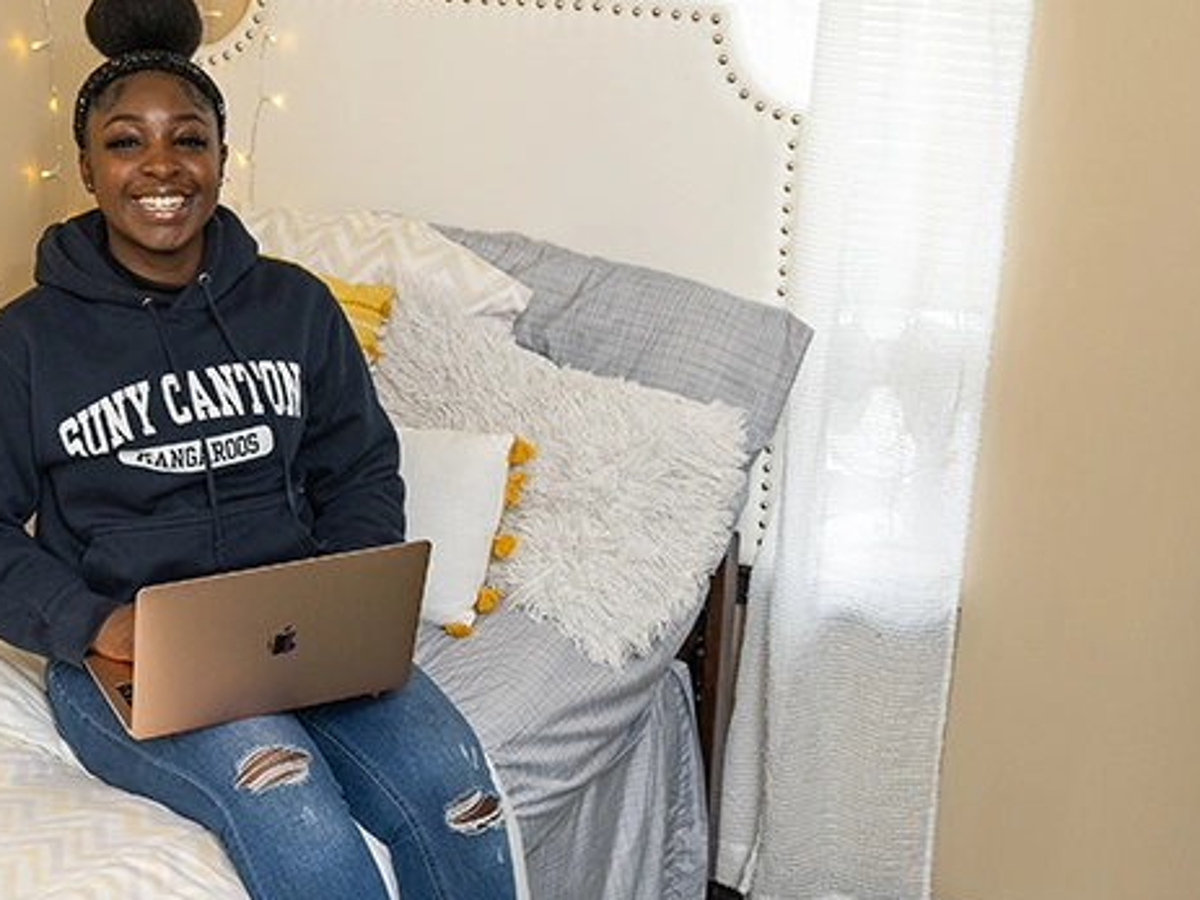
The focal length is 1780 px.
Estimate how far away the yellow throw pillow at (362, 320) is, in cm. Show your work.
Edge pixels: (322, 273), (373, 357)
Physical size ≈ 12.0 cm
Size in pixels = √((373 − 322)² + (357 − 273)²) = 98 px
Depth = focal length × physical size / size in pixels = 1780 × 12.0 / 98 = 218.0 cm
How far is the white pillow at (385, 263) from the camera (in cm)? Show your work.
Edge pixels: (235, 206), (530, 295)
Physical size ≈ 38.9 cm
Size in pixels = √((530 − 235)² + (295 − 206)²) = 308 px
Depth = focal length × physical size / size in pixels = 1780 × 38.9 / 308 = 224.8 cm
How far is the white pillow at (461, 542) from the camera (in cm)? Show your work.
Edge pixels: (463, 431), (453, 635)
Physical size ≈ 23.1 cm
Size in pixels = √((463 − 453)² + (635 − 431)²) = 204 px
Depth = focal length × physical size / size in pixels = 1780 × 23.1 / 204 = 201.6 cm
